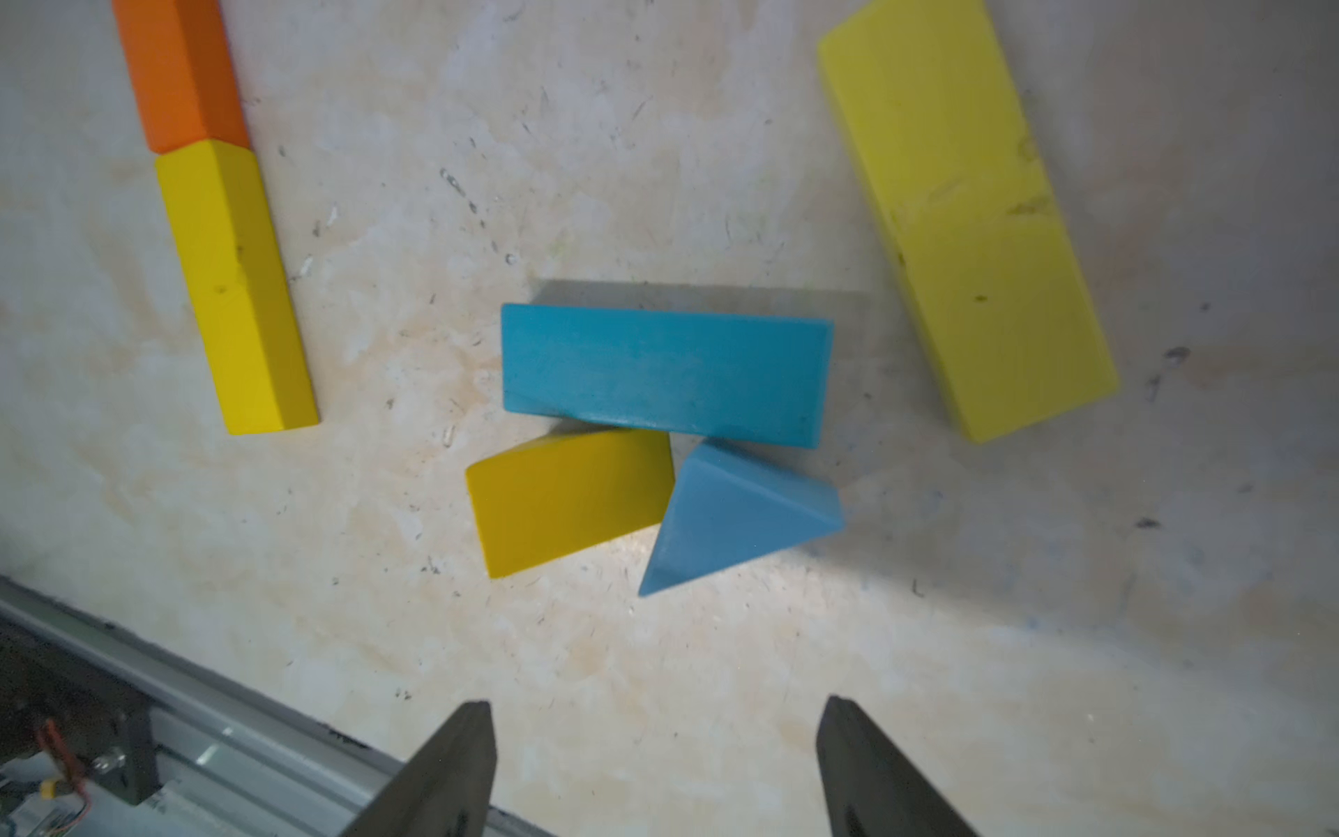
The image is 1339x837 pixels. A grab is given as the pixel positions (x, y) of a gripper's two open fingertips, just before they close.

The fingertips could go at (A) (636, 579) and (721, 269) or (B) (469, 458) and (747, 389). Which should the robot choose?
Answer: A

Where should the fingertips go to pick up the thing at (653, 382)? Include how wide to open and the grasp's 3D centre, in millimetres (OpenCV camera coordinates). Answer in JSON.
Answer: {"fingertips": [[660, 598], [669, 262]], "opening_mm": 90, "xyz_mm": [1, 0, 132]}

